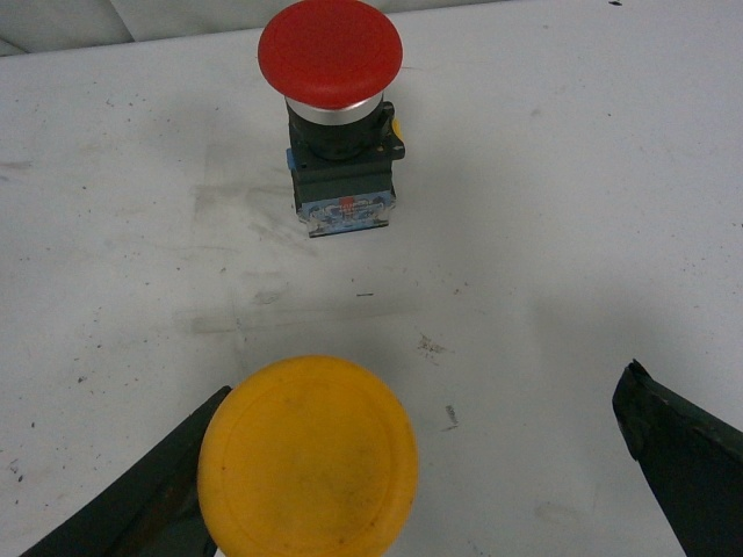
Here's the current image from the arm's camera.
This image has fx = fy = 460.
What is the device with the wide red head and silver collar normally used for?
Stopping a machine quickly

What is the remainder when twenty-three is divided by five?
The remainder is three.

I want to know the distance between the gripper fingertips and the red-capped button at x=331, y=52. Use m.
Approximately 0.088 meters.

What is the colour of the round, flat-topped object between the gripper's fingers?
It is yellow-orange.

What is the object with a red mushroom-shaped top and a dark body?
An emergency stop button

